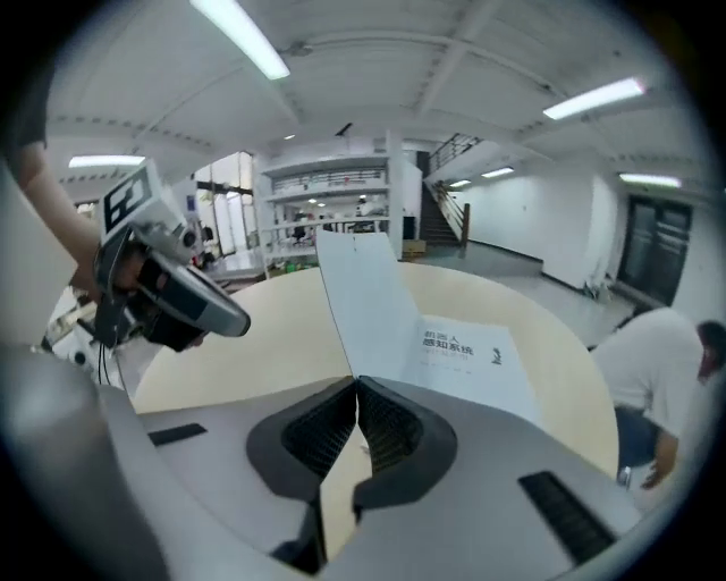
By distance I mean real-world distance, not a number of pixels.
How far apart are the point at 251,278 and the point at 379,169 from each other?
2.989 meters

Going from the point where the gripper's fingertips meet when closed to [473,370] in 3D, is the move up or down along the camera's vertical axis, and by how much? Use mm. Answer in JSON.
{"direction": "down", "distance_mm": 54}

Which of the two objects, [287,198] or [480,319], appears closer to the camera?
[480,319]

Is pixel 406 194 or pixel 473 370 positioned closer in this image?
pixel 473 370

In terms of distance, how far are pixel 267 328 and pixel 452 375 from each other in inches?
13.83

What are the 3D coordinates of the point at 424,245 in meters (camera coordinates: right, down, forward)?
(1.262, -0.923, 3.091)

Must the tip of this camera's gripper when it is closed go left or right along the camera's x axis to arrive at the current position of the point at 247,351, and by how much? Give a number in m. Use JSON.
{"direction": "left", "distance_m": 0.194}

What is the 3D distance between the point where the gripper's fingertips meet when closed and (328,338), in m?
0.198

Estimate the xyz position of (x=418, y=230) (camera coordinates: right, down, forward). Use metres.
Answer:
(1.603, -1.708, 4.347)

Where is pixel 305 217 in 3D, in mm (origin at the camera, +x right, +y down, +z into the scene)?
(-805, -1160, 2402)

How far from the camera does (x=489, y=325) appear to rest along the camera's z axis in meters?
0.294

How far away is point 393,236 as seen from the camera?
2616 mm

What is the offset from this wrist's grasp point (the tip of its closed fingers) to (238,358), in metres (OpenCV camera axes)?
(-0.203, 0.059, 0.147)

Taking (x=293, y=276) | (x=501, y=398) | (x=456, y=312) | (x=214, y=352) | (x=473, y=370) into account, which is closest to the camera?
(x=501, y=398)

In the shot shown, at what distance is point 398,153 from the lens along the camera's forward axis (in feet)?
7.125

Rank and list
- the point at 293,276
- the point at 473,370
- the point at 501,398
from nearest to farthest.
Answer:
1. the point at 501,398
2. the point at 473,370
3. the point at 293,276

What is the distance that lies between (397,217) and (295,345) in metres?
2.662

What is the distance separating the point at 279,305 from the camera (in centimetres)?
43.6

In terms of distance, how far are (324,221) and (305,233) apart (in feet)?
14.469

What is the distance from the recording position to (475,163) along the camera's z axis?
11.416 ft

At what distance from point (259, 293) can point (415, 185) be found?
15.948 feet

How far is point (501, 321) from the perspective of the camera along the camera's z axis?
300mm

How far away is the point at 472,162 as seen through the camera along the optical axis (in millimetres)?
3481

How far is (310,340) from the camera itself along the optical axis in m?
0.293

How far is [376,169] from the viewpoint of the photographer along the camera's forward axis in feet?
8.153
